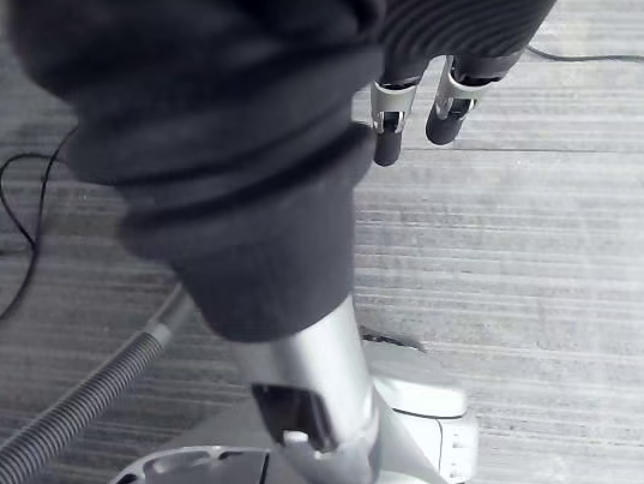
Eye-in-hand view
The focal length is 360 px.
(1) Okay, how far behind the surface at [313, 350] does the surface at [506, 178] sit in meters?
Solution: The surface at [506, 178] sits 0.556 meters further back.
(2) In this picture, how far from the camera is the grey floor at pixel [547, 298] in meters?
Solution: The camera is 0.564 meters from the grey floor at pixel [547, 298].
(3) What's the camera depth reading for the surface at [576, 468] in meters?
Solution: 0.498 meters, roughly.
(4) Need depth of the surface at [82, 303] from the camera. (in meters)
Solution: Roughly 0.565 meters.
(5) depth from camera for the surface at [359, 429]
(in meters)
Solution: Around 0.078 meters.
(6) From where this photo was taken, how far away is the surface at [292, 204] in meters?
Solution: Looks like 0.051 meters.
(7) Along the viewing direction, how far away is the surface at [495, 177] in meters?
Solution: Its depth is about 0.621 meters.
